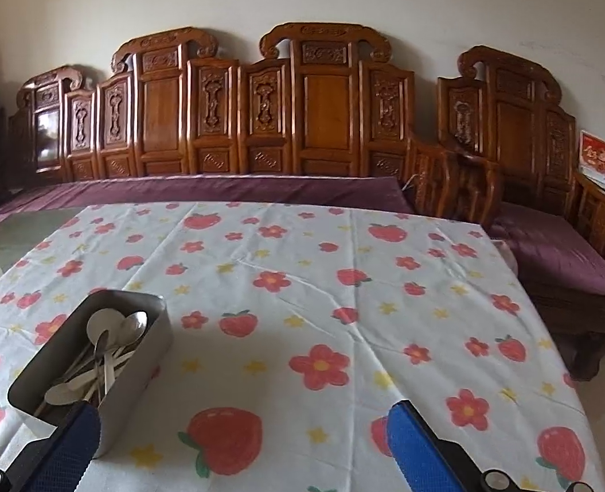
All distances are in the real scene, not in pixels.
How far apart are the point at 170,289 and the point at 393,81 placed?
120.8 cm

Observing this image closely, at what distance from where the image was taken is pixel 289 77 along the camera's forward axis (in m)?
1.321

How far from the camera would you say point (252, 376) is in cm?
36.7

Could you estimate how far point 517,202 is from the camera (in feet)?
4.316

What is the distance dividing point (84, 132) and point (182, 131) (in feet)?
1.794

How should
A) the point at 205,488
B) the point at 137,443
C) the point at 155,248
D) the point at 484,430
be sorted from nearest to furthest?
the point at 205,488 < the point at 137,443 < the point at 484,430 < the point at 155,248

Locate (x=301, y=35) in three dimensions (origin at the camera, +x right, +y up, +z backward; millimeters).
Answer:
(34, 858, -1254)

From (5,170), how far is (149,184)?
3.559 feet

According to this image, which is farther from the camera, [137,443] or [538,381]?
[538,381]

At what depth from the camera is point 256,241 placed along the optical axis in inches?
25.61

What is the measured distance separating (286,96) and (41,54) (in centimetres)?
138.9

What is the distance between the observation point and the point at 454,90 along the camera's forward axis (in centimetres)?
126.3

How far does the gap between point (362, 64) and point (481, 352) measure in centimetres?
121.4

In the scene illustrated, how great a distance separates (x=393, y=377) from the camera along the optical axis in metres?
0.374

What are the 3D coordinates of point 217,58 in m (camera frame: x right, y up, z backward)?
(-0.320, 0.809, -1.320)

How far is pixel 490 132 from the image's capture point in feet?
4.167

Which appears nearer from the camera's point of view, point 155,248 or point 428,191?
point 155,248

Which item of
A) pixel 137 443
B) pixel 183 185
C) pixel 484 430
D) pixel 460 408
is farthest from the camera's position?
pixel 183 185

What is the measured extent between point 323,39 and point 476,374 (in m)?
1.320

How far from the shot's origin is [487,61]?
1184 mm

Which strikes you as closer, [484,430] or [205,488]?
[205,488]

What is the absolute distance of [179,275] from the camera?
0.543m

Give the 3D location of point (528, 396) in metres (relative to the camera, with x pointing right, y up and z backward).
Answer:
(0.289, -0.165, -0.343)
